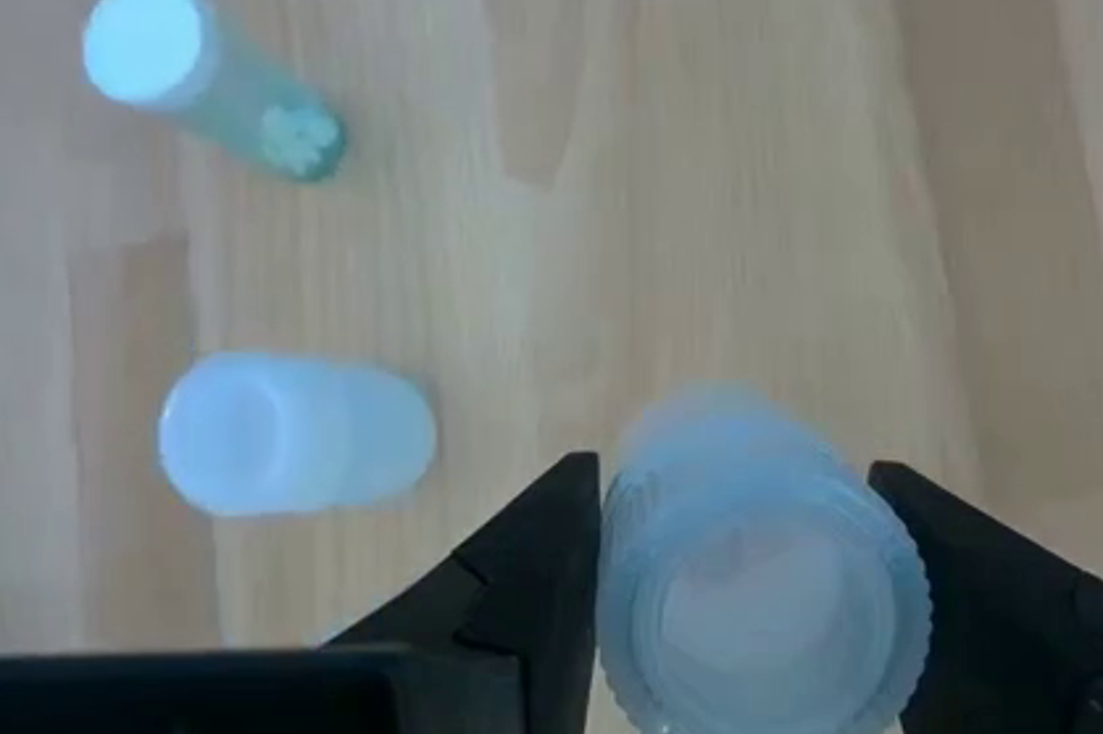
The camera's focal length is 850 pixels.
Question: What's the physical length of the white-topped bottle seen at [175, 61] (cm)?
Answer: ~6 cm

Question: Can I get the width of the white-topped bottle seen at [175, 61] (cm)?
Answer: ~2 cm

